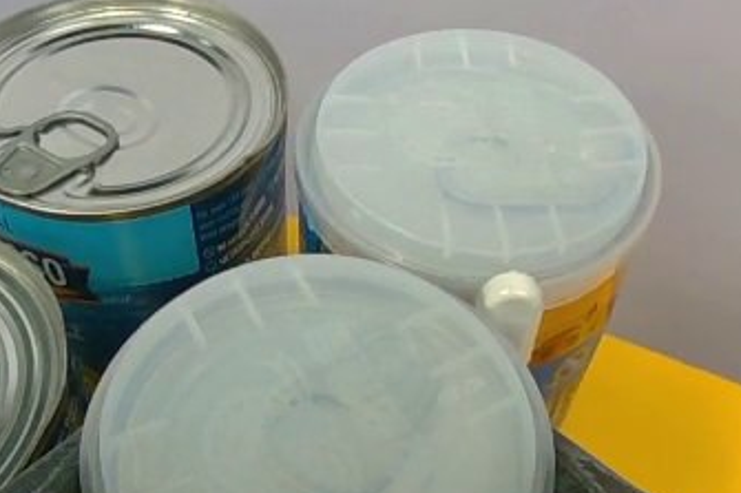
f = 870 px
**Question:** Which horizontal direction in the image must a gripper holding the pale lid at (x=319, y=447) go to deliver it to the can at (x=467, y=158), left or right?
**Answer:** right

**Question:** If a laser pointer held at the can at (x=467, y=158) put its dot on the pale lid at (x=319, y=447), in which direction across the image was it shining, right or left?
**Answer:** left

